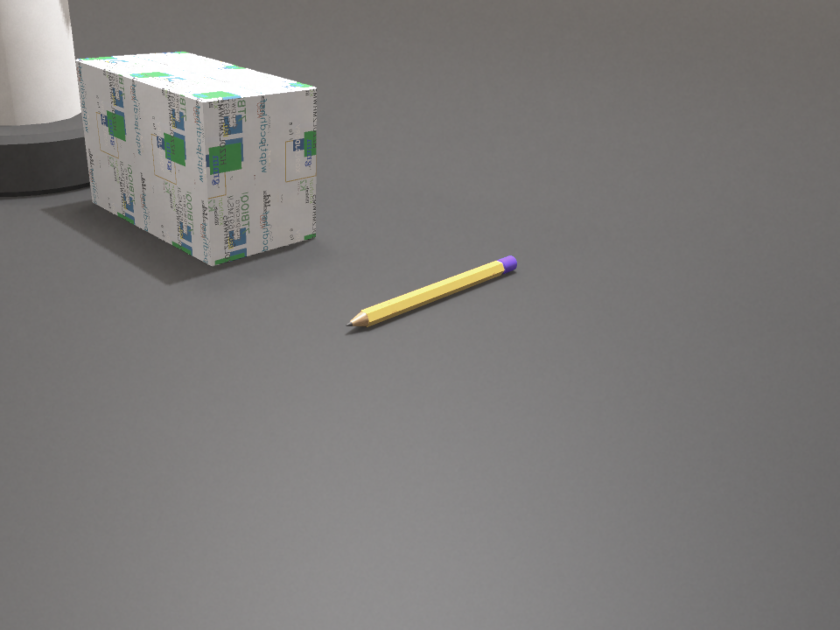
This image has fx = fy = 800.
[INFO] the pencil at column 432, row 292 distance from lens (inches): 14.2
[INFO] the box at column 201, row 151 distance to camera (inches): 14.3
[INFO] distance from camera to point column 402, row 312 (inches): 13.9
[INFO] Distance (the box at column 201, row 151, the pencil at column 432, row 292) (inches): 4.8
